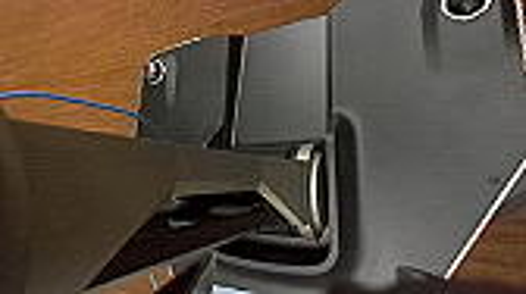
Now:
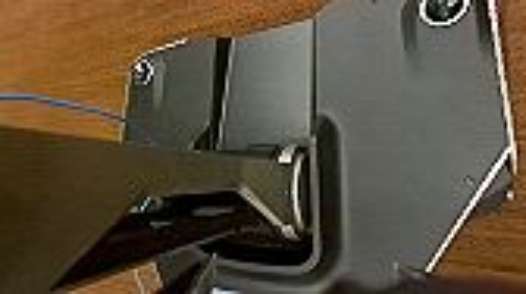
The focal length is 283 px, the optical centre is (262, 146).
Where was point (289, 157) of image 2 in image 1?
[306, 157]
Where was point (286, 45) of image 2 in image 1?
[300, 42]
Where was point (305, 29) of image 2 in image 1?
[319, 26]
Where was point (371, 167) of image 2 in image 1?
[389, 167]
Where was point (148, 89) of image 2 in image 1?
[161, 88]
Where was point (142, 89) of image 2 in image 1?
[154, 88]
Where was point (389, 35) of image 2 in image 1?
[408, 31]
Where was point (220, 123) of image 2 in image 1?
[233, 122]
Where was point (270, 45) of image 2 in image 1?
[283, 42]
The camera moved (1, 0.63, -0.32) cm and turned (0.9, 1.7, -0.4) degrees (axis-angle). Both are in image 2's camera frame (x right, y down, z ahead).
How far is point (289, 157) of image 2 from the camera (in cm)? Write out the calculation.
Match in image 1: (306, 157)
Lens distortion: small
Without the rotation = (306, 157) rotated by (-0.9, -1.7, 0.4) degrees = (297, 162)
Parallax in x = 297 − 289 = 8 px, too small to triangulate
Depth by eye ≈ 34.4 cm
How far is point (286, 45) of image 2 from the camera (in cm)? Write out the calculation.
Match in image 1: (300, 42)
Lens distortion: small
Without the rotation = (300, 42) rotated by (-0.9, -1.7, 0.4) degrees = (292, 48)
Parallax in x = 292 − 286 = 6 px, too small to triangulate
Depth by eye ≈ 51.8 cm
